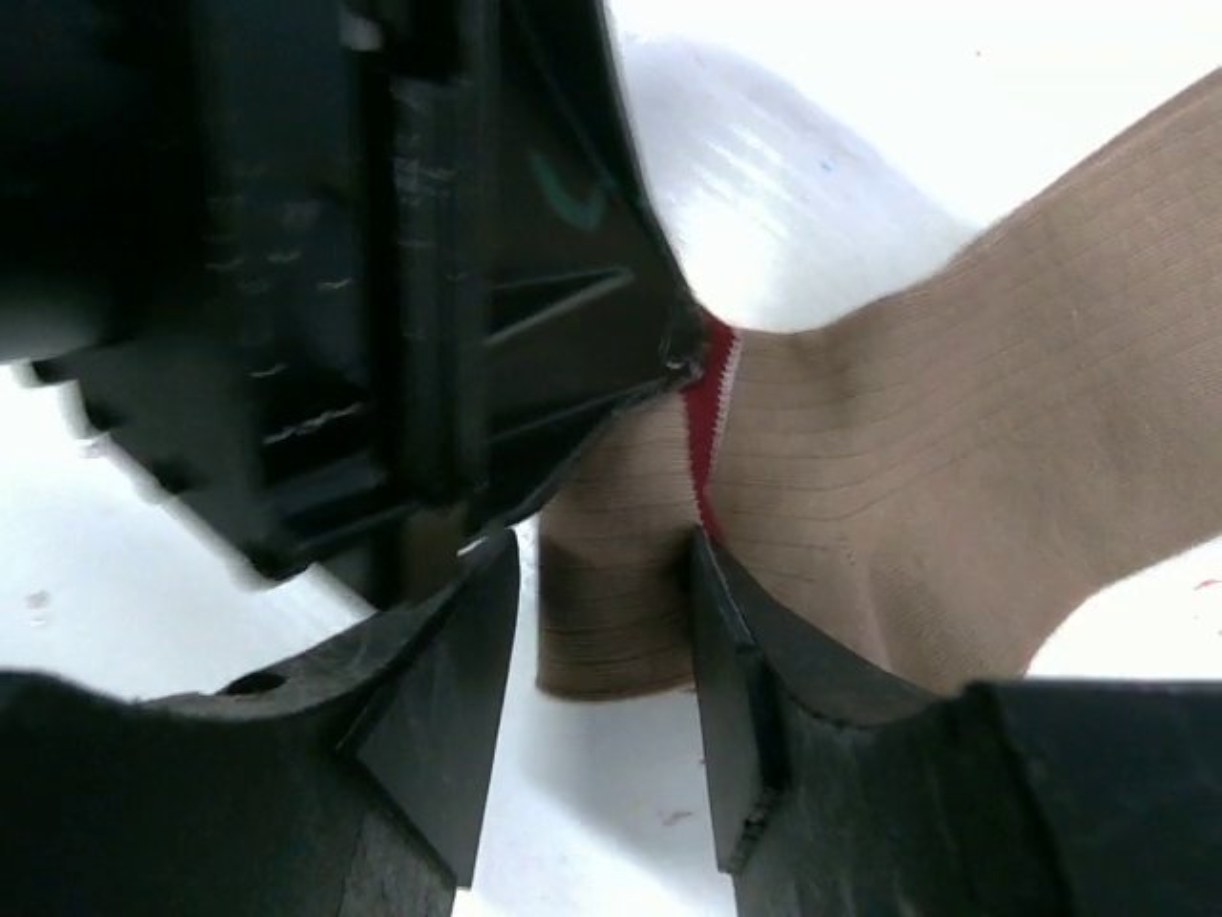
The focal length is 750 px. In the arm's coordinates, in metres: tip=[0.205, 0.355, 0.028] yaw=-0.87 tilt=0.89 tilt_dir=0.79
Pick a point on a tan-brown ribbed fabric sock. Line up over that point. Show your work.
Tan-brown ribbed fabric sock: at (951, 459)
Going straight down, the gripper lands at: (600, 547)
Error right in the image ≈ 0.072 m
Error up in the image ≈ 0.017 m
Image right, in the arm's axes = (cos(yaw), sin(yaw)) = (cos(-0.87), sin(-0.87)) = (0.645, -0.764)
Image up, in the arm's axes = (-sin(yaw), cos(yaw)) = (0.764, 0.645)
Move = error right × image right + error up × image up = 0.072 × (0.645, -0.764) + 0.017 × (0.764, 0.645) = (0.059, -0.044) m
Target = tip + move = (0.205, 0.355) + (0.059, -0.044) = (0.264, 0.311) m
Length of the move = √(0.059² + (-0.044)²) = 0.074 m
Lined up before moving (within 0.02 m)? 0.074 ≥ 0.02, so no
